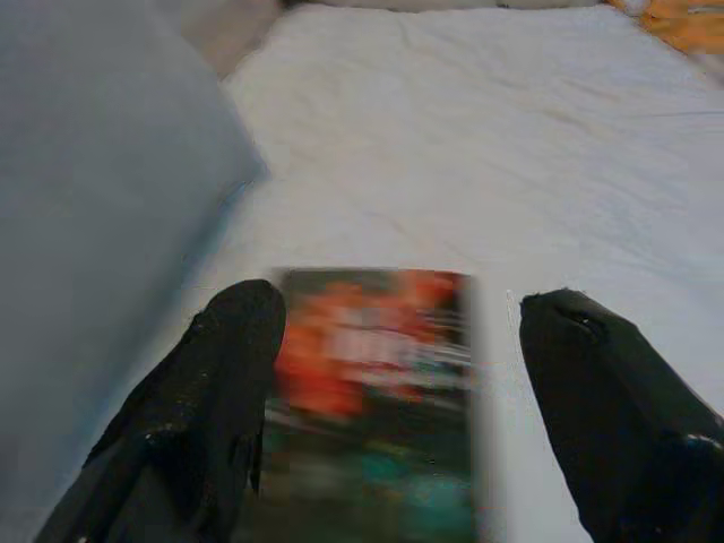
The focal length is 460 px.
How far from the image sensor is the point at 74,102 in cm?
25.1

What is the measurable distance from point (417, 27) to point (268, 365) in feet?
3.078

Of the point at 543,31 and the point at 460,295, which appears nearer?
the point at 460,295

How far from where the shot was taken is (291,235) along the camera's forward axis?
0.393m

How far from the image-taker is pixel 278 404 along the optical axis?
0.270 meters

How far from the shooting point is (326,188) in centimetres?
45.2

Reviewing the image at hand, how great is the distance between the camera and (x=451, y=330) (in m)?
0.302

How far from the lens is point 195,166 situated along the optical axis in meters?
0.339

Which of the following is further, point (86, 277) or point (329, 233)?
point (329, 233)

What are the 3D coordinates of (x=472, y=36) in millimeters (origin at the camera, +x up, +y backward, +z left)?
(441, -852, -198)

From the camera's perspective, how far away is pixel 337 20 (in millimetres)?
908

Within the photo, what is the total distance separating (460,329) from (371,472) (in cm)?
10.9

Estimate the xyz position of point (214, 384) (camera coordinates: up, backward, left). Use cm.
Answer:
(-1.5, -6.4, 2.1)

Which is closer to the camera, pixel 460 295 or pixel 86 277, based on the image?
pixel 86 277

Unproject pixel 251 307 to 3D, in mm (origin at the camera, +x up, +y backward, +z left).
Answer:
(-6, -86, 21)

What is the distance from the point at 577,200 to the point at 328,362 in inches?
12.35

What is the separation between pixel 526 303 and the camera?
0.101 meters

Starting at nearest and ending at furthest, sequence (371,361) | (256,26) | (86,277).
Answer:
(86,277)
(371,361)
(256,26)

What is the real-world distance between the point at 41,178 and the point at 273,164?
0.275 meters

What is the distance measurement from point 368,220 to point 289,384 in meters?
0.185

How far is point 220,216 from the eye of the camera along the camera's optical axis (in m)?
0.384

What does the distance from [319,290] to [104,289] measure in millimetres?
137

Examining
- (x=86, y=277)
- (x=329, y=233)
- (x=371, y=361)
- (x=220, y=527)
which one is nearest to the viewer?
(x=220, y=527)
